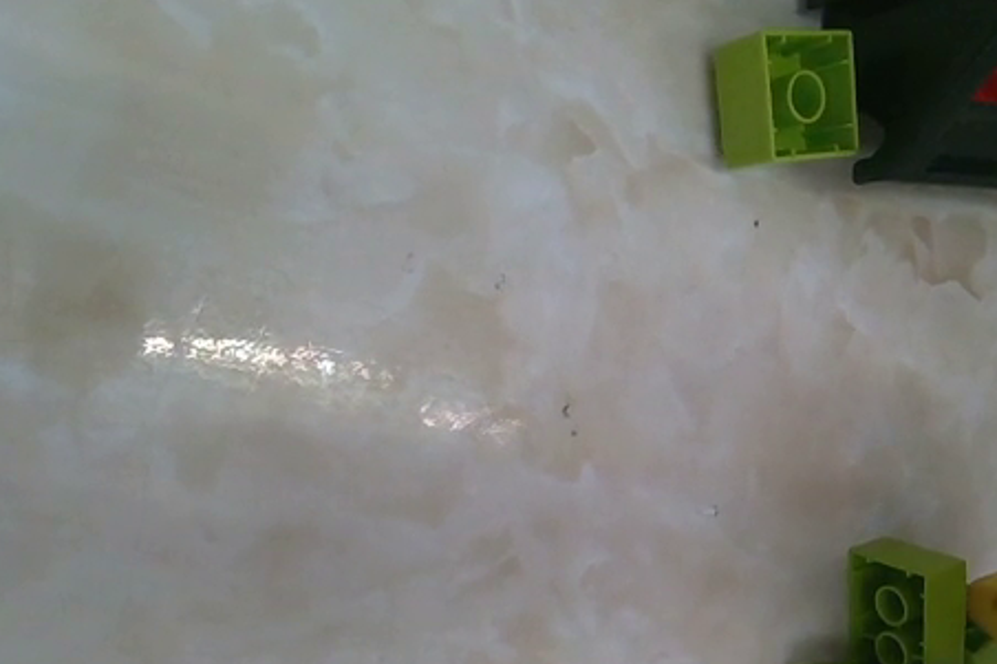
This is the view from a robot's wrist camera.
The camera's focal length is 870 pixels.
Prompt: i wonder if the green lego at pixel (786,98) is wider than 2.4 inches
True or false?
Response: False

